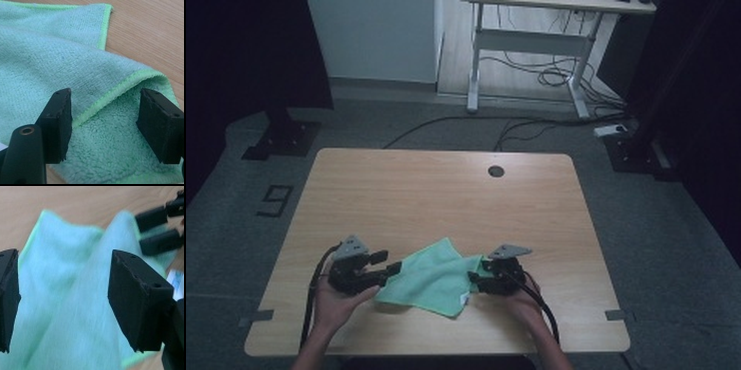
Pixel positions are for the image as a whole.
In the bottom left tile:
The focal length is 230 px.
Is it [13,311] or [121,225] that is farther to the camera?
[121,225]

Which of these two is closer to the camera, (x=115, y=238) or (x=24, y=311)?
(x=24, y=311)

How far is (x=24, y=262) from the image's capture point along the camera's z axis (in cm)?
21.9

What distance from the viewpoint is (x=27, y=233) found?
245 mm

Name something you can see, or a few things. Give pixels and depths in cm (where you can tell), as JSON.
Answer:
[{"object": "cloth", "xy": [73, 303], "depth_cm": 21.1}, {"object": "small white tag", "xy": [178, 283]}]

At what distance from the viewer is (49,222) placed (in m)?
0.266

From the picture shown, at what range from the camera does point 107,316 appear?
0.707 ft

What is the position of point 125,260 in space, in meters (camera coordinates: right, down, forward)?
(0.013, -0.007, 0.097)

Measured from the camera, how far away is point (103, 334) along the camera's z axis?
8.08 inches

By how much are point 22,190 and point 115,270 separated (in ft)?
0.779

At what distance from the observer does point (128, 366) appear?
198 mm

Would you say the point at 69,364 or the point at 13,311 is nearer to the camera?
the point at 13,311

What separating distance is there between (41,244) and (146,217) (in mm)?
138

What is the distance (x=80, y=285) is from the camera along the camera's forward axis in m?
0.226

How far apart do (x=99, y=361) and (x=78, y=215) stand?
0.599 ft

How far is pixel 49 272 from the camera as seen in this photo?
0.733 ft

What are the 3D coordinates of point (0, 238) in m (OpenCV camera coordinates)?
(-0.095, -0.042, 0.226)
